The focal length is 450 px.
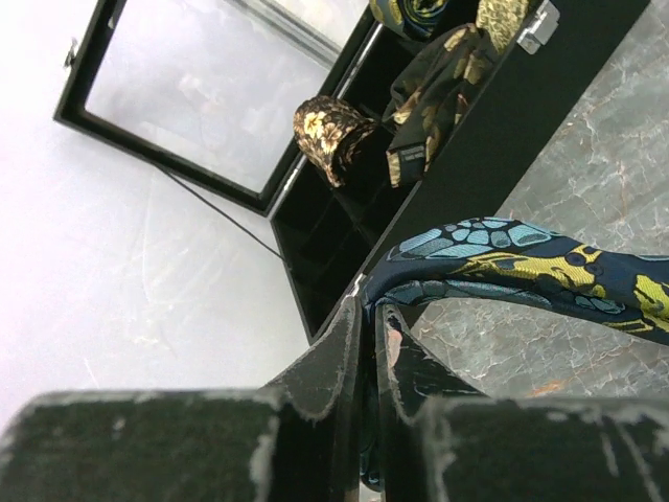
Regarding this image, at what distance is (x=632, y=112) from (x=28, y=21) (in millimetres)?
593

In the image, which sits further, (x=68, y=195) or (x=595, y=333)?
(x=68, y=195)

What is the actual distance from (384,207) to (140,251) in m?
0.277

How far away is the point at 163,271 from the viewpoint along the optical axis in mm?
519

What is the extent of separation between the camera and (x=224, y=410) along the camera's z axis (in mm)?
34

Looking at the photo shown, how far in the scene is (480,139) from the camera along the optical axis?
0.315m

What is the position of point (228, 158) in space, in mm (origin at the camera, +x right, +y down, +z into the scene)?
(-127, -112, 562)

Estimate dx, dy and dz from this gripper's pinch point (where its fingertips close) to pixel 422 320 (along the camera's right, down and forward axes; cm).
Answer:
(6.5, 4.0, 23.3)

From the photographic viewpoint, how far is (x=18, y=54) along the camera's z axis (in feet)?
1.635

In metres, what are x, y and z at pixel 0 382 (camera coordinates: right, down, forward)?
(-0.288, 0.114, 0.416)

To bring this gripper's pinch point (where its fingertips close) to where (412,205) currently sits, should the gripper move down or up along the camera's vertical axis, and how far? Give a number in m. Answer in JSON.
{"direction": "up", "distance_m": 0.052}

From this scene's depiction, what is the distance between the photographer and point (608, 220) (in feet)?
0.874

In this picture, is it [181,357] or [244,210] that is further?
[244,210]

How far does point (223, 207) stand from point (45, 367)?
0.251m

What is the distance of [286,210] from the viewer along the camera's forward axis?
54.6 cm

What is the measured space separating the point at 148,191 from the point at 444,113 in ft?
1.198

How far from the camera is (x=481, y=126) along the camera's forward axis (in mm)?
309

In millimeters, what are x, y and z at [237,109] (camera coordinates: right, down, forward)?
(-122, -181, 589)

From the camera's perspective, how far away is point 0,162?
1.517 feet

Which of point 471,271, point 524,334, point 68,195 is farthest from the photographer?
point 68,195

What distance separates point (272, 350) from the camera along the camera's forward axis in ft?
1.845

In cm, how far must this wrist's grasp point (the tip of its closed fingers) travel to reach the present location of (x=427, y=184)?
19.4

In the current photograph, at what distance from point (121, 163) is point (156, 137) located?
0.049 metres

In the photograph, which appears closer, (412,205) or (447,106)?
(447,106)

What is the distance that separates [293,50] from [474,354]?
0.534m

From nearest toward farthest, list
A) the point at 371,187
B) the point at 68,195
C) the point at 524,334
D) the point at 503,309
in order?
1. the point at 524,334
2. the point at 503,309
3. the point at 371,187
4. the point at 68,195

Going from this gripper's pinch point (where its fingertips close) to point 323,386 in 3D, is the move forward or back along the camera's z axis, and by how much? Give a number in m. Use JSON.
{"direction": "back", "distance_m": 0.069}
